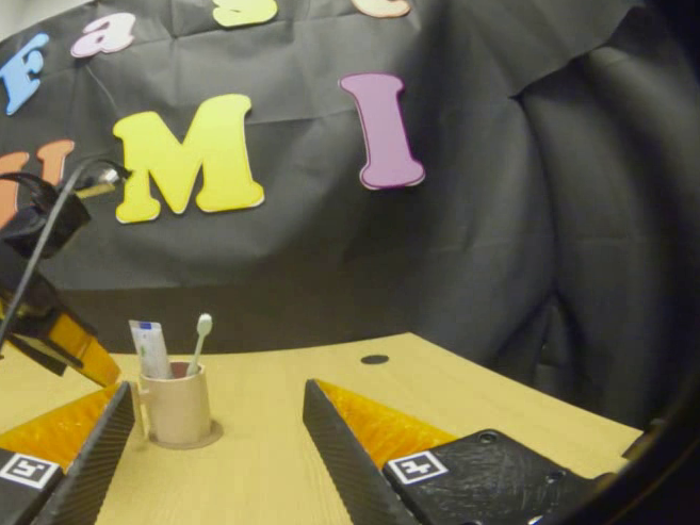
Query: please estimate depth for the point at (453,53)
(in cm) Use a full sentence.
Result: The camera is separated from the point at (453,53) by 72.2 cm.
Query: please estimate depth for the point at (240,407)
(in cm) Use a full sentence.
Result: The camera is separated from the point at (240,407) by 41.5 cm.
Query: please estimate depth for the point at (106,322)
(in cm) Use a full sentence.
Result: The camera is separated from the point at (106,322) by 61.2 cm.
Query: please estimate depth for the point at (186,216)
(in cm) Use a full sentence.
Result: The camera is separated from the point at (186,216) by 66.2 cm.
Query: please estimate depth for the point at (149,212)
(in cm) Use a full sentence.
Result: The camera is separated from the point at (149,212) by 65.2 cm.
